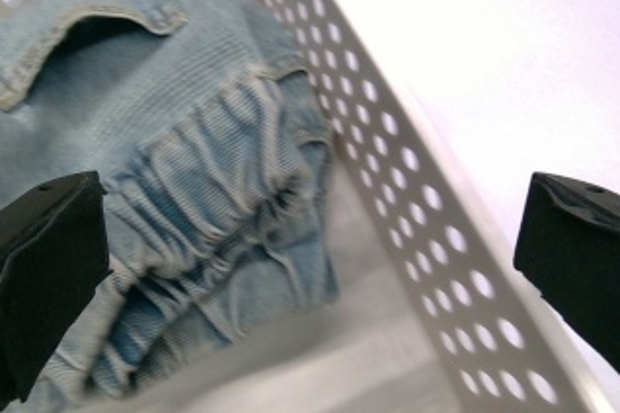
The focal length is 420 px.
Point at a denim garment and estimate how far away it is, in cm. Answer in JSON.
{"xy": [137, 80], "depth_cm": 18.6}
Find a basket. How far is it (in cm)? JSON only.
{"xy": [486, 357], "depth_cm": 13.9}
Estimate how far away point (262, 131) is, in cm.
14.8
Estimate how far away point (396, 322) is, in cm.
18.7
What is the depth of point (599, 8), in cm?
24.9
